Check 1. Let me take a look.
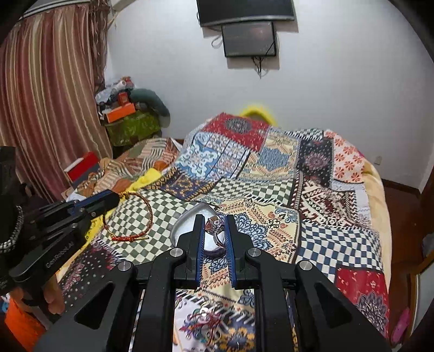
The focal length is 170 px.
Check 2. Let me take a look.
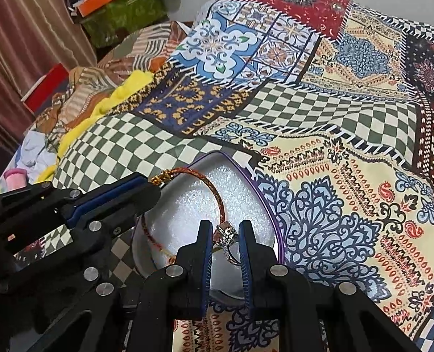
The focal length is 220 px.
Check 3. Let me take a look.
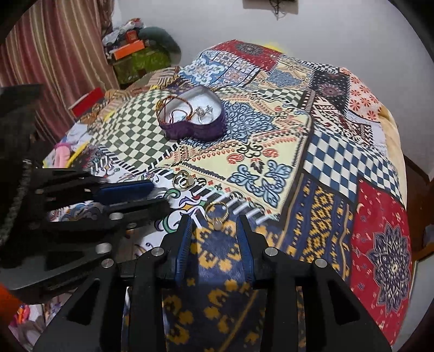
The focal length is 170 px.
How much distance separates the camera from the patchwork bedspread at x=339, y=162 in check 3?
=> Its depth is about 17.0 centimeters.
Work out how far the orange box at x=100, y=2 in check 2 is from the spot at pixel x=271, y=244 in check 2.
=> Straight line: 148.6 centimeters.
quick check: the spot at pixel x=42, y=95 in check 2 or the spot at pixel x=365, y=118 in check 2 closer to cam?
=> The spot at pixel x=365, y=118 in check 2 is closer to the camera.
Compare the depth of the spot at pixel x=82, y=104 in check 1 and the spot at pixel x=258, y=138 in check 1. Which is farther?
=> The more distant is the spot at pixel x=82, y=104 in check 1.
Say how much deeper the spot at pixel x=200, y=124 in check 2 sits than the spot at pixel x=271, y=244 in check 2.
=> Looks like 10.3 centimeters.
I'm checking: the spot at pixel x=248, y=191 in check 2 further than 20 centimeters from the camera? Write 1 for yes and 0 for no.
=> 0
